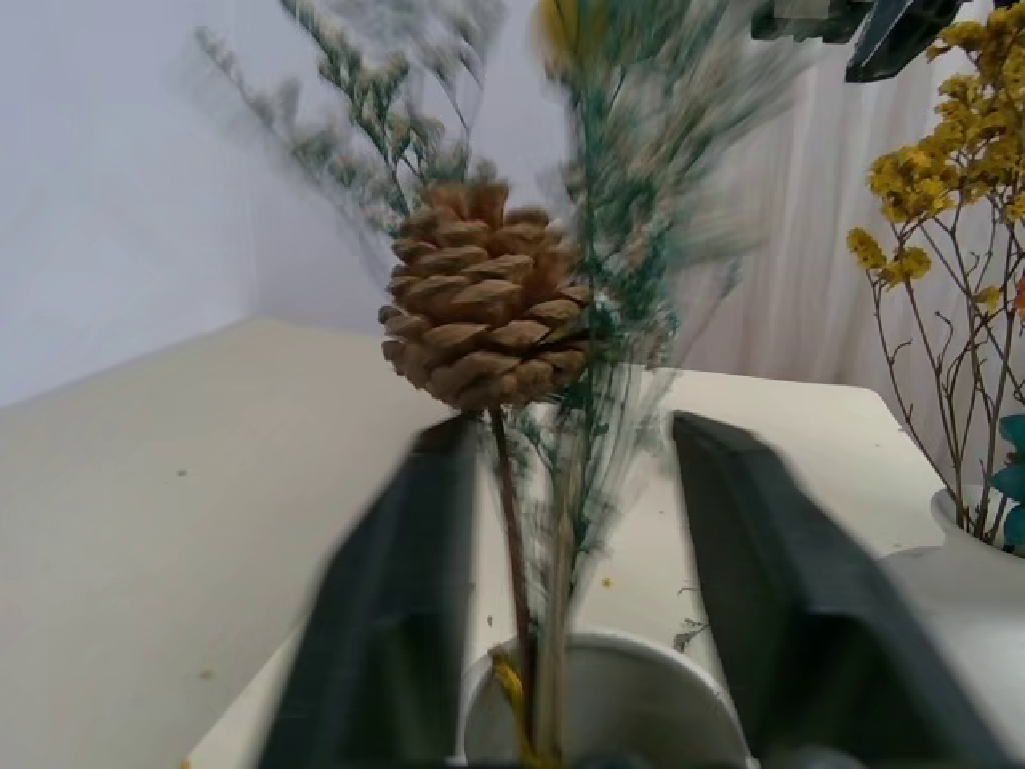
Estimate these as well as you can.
1. Estimate the distance from the camera to the pine cone near x=482, y=319.
A. 10.9 cm
B. 7.2 cm
C. 4.8 cm
A
2. Planning a pinch grasp: is the pine cone near x=482, y=319 narrower than the 7.4 cm finger gap?
A. Yes
B. No
A
